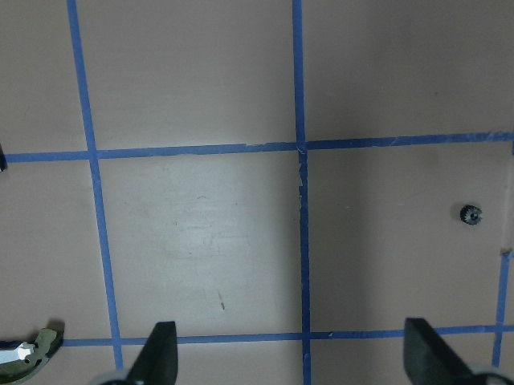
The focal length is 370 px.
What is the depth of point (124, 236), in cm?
44.8
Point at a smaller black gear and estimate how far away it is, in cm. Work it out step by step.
Location: (471, 214)
Opposite edges: (460, 214), (482, 214)
Size in pixels = 482 − 460 = 22 px
Physical size ≈ 2.4 cm
Distance = focal length × physical size ÷ size in pixels = 370 × 2.4 ÷ 22 = 40.4 cm
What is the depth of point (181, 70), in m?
0.41
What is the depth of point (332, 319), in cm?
46.5
